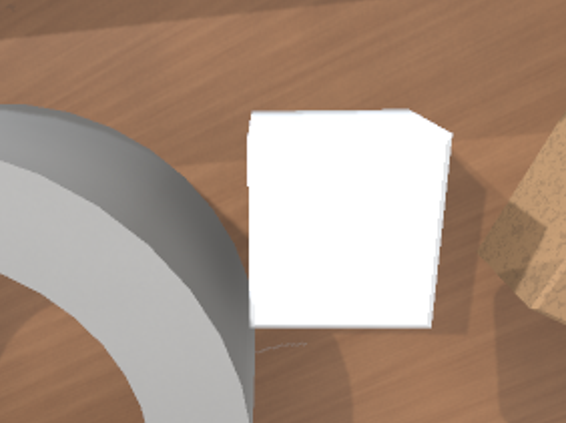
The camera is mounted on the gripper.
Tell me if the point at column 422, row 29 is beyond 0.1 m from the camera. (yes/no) yes
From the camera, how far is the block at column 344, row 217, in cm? approximately 10.9 cm
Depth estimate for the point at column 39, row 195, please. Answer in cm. approximately 9.4 cm
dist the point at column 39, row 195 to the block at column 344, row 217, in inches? approximately 2.0 in
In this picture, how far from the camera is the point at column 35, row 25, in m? approximately 0.133 m
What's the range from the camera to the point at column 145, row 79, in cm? approximately 13.7 cm
